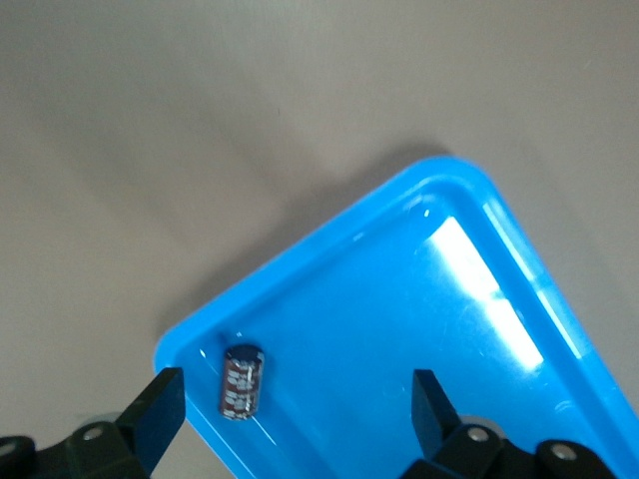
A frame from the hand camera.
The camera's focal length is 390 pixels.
the tray at (400, 328) depth estimate: 0.282 metres
the capacitor at (243, 381) depth from viewpoint: 0.269 metres
distant one of the spot at pixel (442, 66), the spot at pixel (80, 458): the spot at pixel (442, 66)
the spot at pixel (47, 122) distance from lens: 0.270 metres
